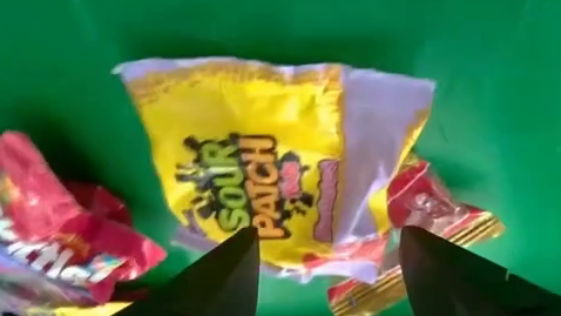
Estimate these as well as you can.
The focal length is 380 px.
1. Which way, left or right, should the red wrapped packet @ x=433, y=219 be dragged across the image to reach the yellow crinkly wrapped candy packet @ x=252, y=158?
left
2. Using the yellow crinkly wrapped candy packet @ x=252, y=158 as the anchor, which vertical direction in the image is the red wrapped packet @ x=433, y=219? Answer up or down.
down
